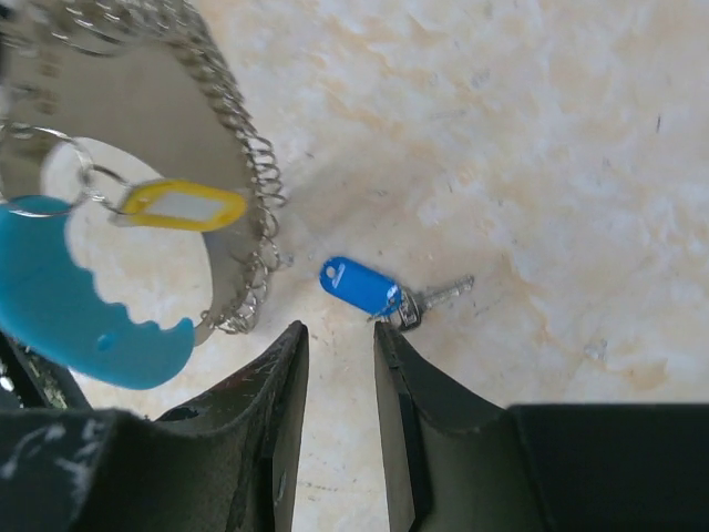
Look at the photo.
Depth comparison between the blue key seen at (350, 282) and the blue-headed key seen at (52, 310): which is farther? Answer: the blue key
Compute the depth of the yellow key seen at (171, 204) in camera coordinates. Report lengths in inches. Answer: about 5.4 inches
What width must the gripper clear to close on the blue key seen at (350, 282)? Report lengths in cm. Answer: about 2.1 centimetres
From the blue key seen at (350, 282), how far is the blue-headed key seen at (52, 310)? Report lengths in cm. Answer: about 14.4 centimetres
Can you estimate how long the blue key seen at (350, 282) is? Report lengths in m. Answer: about 0.047 metres
